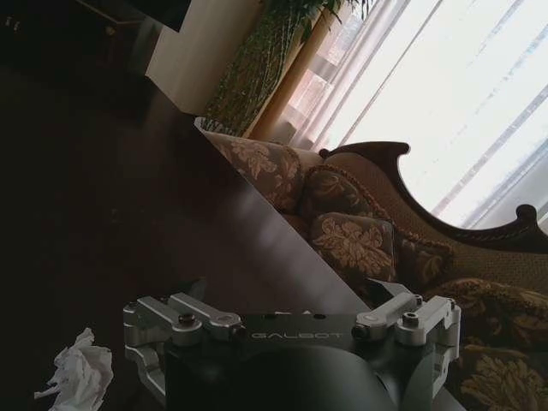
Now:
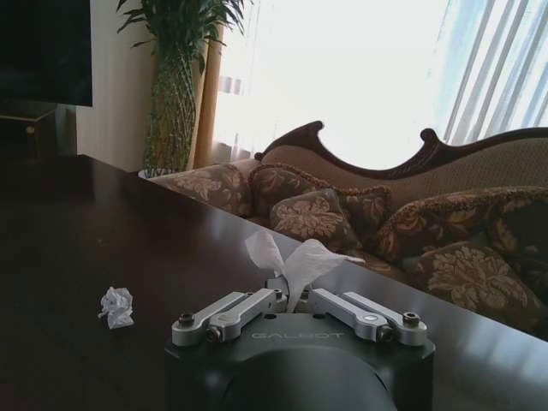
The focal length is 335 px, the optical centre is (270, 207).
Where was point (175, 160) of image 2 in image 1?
[237, 120]
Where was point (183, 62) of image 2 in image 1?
[289, 23]
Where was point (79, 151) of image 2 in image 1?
[147, 73]
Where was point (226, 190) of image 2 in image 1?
[279, 177]
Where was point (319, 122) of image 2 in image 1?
[405, 145]
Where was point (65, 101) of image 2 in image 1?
[155, 16]
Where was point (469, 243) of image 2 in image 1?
[529, 359]
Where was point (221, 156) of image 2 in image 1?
[281, 135]
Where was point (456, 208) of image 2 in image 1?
[529, 311]
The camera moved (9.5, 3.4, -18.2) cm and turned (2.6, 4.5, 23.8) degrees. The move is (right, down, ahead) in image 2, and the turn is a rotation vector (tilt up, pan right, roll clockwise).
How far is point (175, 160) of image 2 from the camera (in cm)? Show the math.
Match in image 1: (237, 120)
Lens distortion: small
With the camera's turn undone = (237, 120) rotated by (-2.6, -4.5, -23.8) degrees = (182, 161)
Parallax in x = 182 − 175 = 7 px, too small to triangulate
Depth by eye ≈ 228.1 cm
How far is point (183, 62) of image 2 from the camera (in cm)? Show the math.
Match in image 1: (289, 23)
Lens distortion: small
With the camera's turn undone = (289, 23) rotated by (-2.6, -4.5, -23.8) degrees = (192, 54)
Parallax in x = 192 − 183 = 9 px, too small to triangulate
Depth by eye ≈ 195.3 cm
